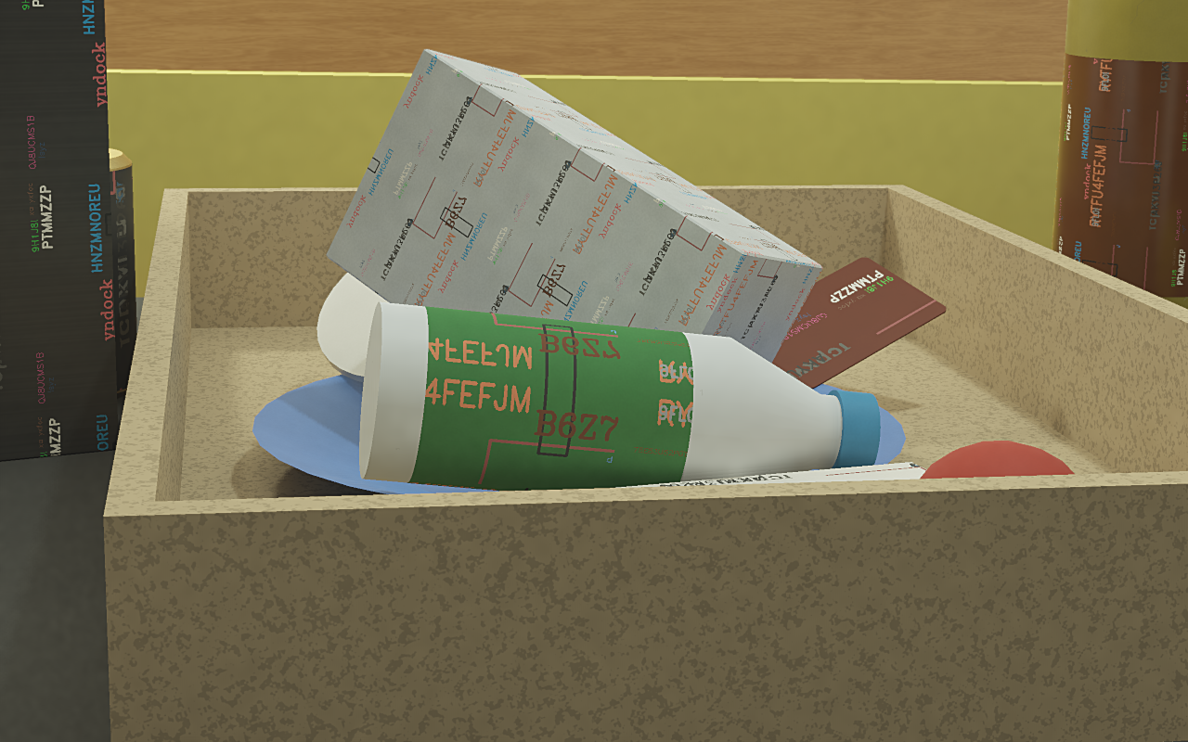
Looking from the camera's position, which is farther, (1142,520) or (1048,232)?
(1048,232)

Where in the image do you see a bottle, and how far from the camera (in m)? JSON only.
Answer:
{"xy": [587, 406], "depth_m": 0.689}

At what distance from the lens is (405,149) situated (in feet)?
2.76

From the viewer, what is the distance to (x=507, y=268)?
0.81 m

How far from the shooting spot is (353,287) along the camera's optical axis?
95.9 centimetres

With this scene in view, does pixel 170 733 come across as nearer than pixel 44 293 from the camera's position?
Yes

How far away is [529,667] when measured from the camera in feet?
1.83

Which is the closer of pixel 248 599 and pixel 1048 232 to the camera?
pixel 248 599

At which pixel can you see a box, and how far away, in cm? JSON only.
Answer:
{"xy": [554, 220], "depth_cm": 80.2}

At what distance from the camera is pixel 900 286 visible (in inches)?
38.14

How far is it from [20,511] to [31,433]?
3.01 inches

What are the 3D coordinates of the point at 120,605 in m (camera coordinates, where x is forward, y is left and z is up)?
(0.536, 0.119, -0.059)

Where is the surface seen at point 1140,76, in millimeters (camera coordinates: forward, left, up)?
(1026, -264, 142)

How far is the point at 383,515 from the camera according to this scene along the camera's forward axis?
1.780 ft

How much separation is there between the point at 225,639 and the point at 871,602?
171mm

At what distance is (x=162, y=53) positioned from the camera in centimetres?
387.9

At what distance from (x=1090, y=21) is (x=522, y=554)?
59.5 centimetres

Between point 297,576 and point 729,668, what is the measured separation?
11.8 cm

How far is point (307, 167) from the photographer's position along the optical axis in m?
1.28
